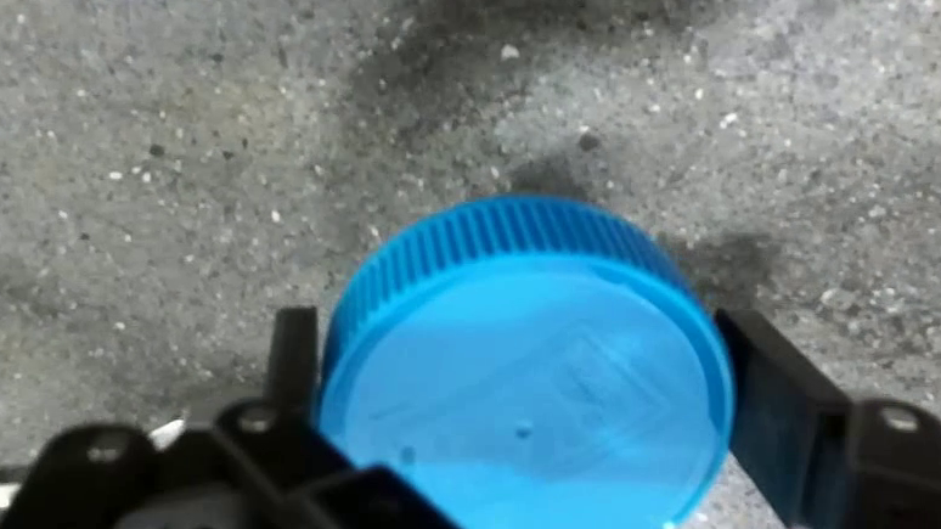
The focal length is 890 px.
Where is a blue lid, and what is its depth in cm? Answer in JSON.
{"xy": [530, 380], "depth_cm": 15.1}
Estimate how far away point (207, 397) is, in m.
0.241
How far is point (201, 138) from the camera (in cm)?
20.7
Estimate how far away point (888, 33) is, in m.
0.176
